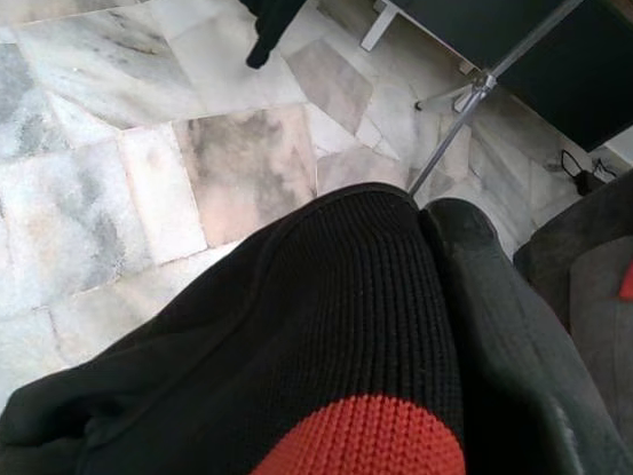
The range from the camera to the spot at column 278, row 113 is 120 cm.
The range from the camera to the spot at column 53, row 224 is 84 cm.
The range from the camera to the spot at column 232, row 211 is 101 cm.
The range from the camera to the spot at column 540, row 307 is 7 cm.
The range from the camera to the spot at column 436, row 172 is 140 cm.
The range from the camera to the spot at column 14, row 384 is 72 cm.
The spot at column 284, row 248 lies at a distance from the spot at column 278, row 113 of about 115 cm.
